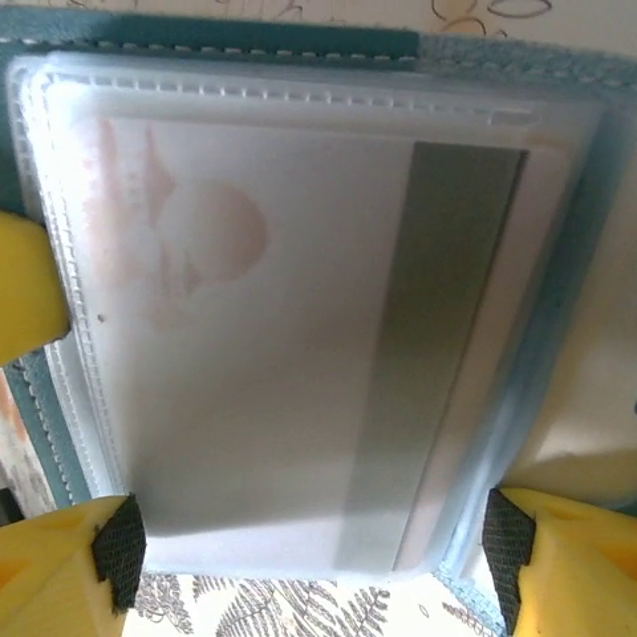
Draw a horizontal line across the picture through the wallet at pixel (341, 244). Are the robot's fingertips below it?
yes

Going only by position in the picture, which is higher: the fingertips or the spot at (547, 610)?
the fingertips

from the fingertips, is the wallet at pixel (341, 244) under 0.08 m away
yes

